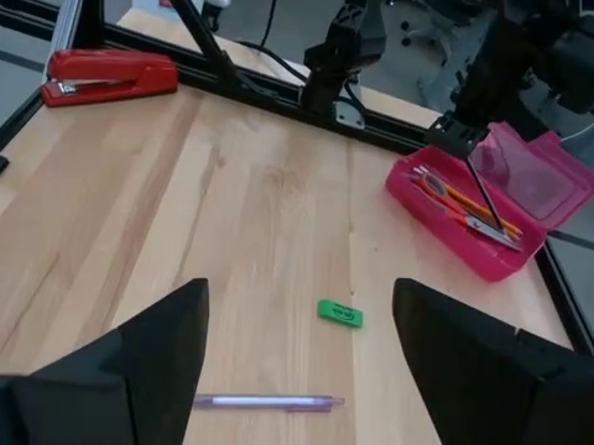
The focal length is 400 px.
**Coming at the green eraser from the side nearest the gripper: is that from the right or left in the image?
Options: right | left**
left

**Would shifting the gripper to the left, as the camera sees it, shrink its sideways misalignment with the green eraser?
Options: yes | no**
no

